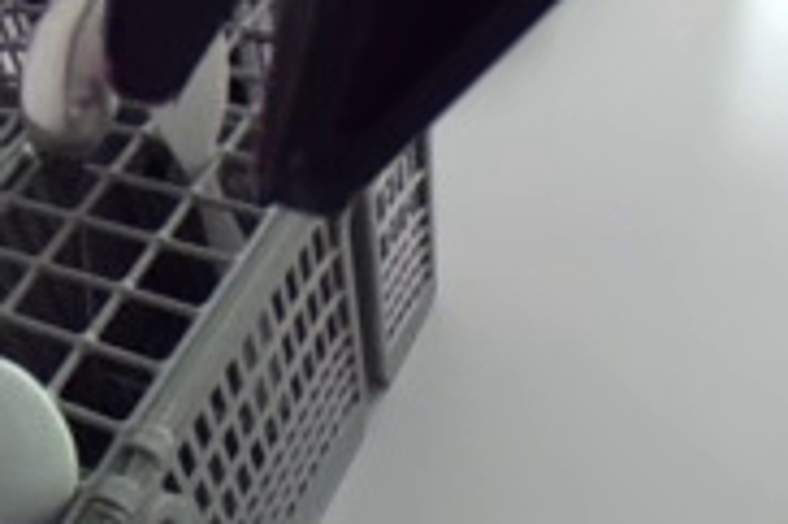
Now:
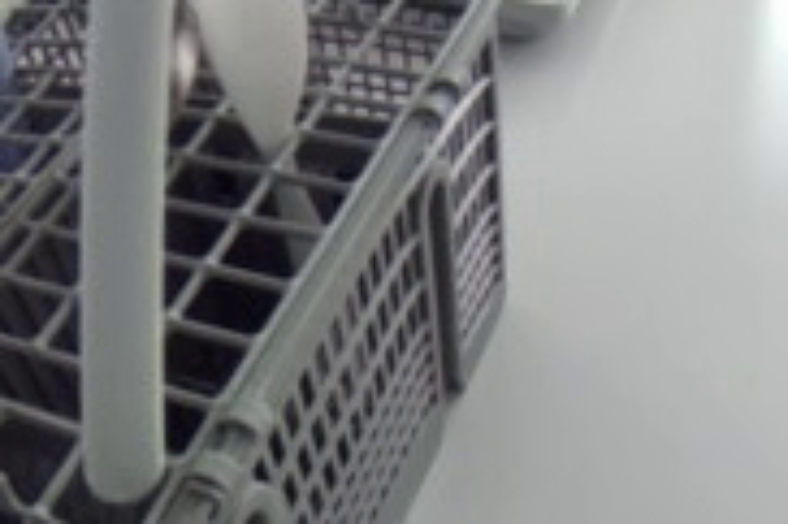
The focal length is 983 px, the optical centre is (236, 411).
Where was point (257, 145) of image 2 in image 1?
[180, 165]
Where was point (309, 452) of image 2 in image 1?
[222, 460]
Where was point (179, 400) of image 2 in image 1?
[91, 422]
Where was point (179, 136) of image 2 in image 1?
[107, 153]
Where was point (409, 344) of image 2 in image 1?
[328, 349]
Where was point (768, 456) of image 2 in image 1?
[689, 455]
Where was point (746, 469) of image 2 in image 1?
[666, 468]
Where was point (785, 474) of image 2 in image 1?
[705, 473]
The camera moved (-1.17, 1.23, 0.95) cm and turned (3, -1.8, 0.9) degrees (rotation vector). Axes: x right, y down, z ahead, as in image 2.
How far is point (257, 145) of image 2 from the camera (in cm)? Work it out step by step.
In image 1: (180, 165)
Lens distortion: too large to triangulate
Depth by eye ≈ 20.5 cm
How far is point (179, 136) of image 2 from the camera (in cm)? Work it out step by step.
In image 1: (107, 153)
Lens distortion: too large to triangulate
Depth by eye ≈ 21.7 cm
